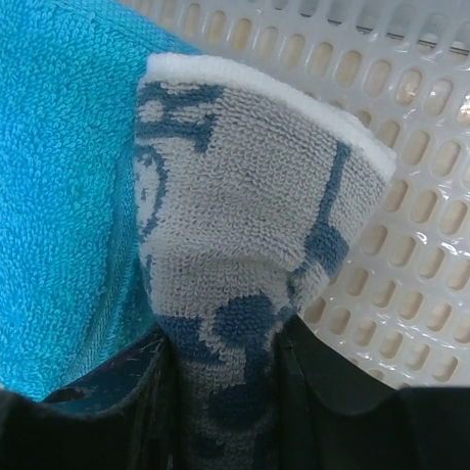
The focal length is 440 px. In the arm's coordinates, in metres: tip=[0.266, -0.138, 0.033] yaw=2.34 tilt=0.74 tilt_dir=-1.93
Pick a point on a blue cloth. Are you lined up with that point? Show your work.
Blue cloth: pixel (64, 50)
Going straight down, the gripper lands at: (264, 284)
Error right in the image ≈ -0.027 m
Error up in the image ≈ 0.075 m
Image right, in the arm's axes = (cos(yaw), sin(yaw)) = (cos(2.34), sin(2.34)) = (-0.696, 0.718)
Image up, in the arm's axes = (-sin(yaw), cos(yaw)) = (-0.718, -0.696)
Move = error right × image right + error up × image up = -0.027 × (-0.696, 0.718) + 0.075 × (-0.718, -0.696) = (-0.035, -0.072) m
New position = tip + move = (0.266, -0.138) + (-0.035, -0.072) = (0.231, -0.210) m
Length of the move = √((-0.035)² + (-0.072)²) = 0.080 m
Lined up (within 0.02 m)? 0.080 ≥ 0.02, so no
